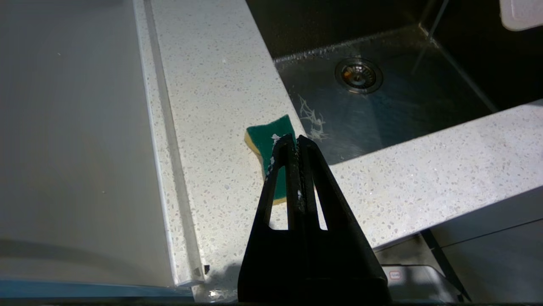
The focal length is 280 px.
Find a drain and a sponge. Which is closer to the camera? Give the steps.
Drain: pixel (359, 75), depth ≈ 65.5 cm
Sponge: pixel (263, 135), depth ≈ 31.2 cm
Compare the depths: 31.2 < 65.5
Closer to the camera: sponge
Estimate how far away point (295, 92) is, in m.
0.64
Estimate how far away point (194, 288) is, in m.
0.25
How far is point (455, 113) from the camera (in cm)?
59.6
